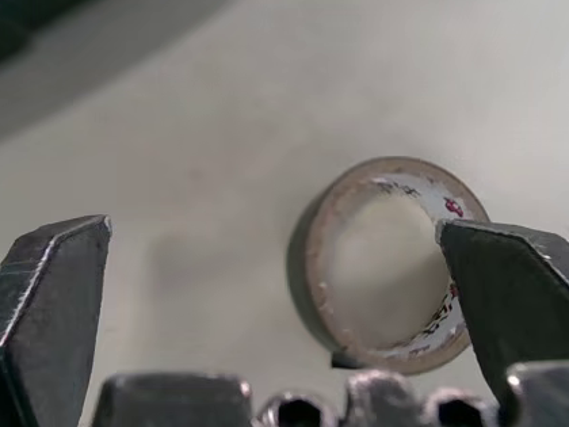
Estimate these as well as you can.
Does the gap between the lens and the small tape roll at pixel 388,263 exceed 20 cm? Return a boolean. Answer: False
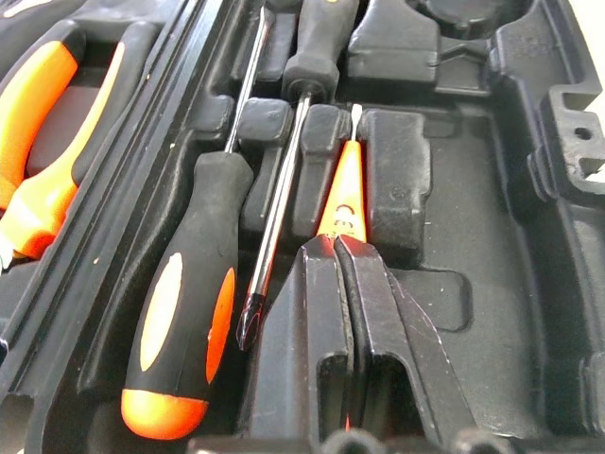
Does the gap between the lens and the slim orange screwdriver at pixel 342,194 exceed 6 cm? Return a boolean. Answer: True
